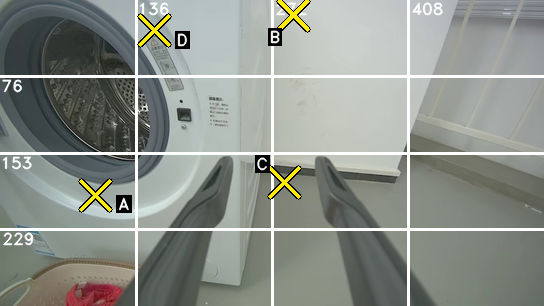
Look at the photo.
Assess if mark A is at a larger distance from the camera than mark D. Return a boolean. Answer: True
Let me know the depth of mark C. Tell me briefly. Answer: 1016 millimeters or so.
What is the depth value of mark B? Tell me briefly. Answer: About 786 millimeters from the camera.
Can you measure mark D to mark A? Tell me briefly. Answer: About 388 millimeters, straight-line.
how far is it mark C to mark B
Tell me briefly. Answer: Somewhere around 704 millimeters.
